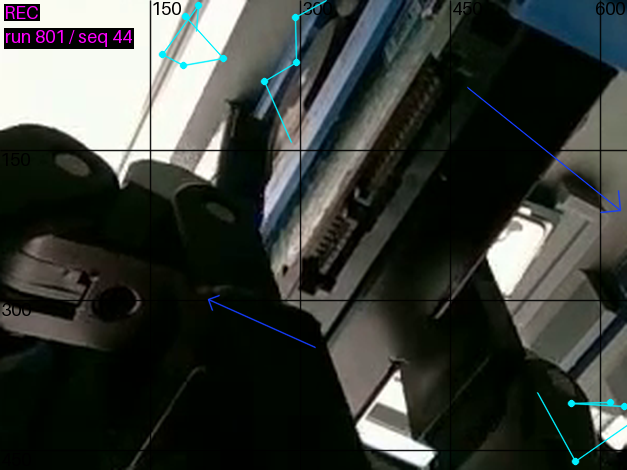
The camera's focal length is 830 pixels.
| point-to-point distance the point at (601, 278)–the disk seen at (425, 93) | 8 inches. |
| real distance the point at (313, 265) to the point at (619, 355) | 9 inches. |
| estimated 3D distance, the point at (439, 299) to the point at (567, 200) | 6 inches. |
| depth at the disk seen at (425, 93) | 5 inches. |
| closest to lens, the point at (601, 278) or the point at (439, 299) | The point at (439, 299). |
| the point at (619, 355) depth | 12 inches. |
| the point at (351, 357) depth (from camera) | 5 inches. |
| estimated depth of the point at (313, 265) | 5 inches. |
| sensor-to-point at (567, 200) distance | 11 inches. |
